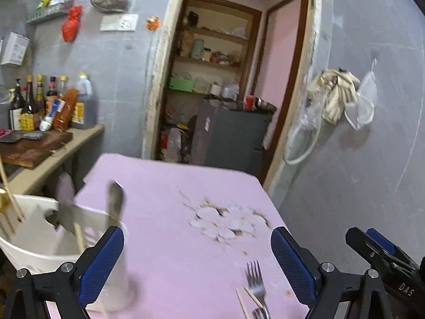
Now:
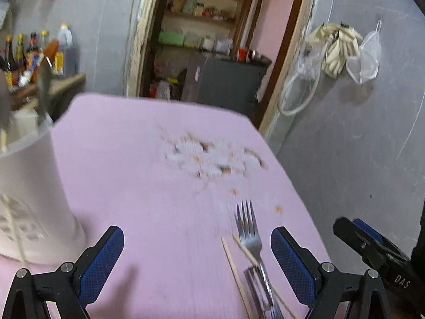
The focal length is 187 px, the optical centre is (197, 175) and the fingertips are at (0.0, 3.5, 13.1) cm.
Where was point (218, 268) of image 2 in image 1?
[233, 310]
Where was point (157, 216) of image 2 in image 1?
[187, 275]
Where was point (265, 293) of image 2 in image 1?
out of view
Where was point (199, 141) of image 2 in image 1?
[215, 207]
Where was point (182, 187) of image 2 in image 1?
[204, 250]
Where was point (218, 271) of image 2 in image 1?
[234, 312]
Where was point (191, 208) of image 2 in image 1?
[212, 267]
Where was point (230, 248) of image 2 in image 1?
[242, 295]
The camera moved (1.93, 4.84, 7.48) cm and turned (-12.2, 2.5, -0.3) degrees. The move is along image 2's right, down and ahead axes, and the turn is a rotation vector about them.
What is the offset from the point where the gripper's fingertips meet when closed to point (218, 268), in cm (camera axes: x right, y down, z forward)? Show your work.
Same point in image 1: (233, 310)
Lens distortion: too large to triangulate
Estimated depth ≈ 17.2 cm
Right of the camera ≈ 2.1 cm
Down from the camera ≈ 9.5 cm
Offset = (right, down, depth) - fingertips = (2.1, 9.5, 17.2) - (0.0, 3.5, 13.1) = (2.1, 6.0, 4.1) cm
Between the fingers? no
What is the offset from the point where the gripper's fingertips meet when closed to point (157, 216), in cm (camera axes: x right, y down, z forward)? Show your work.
Same point in image 1: (187, 275)
Lens distortion: large, but it has little effect on this depth
Without the rotation = (187, 275) rotated by (12.2, -2.5, 0.3) degrees = (180, 229)
Parallax in x = 180 - 157 = 23 px
Pixels from centre = 180 - 197 = -17 px
Depth = (focal length · move right - pixels from centre · move ahead) / parallax = (187 · 1.93 - (-17) · 7.48) / 23 = (360.91 - (-127.16)) / 23 = 488.07 / 23 = 21.2 cm
Right of the camera ≈ -4.7 cm
Down from the camera ≈ 4.8 cm
Offset = (right, down, depth) - fingertips = (-4.7, 4.8, 21.2) - (0.0, 3.5, 13.1) = (-4.7, 1.3, 8.1) cm
Between the fingers? no
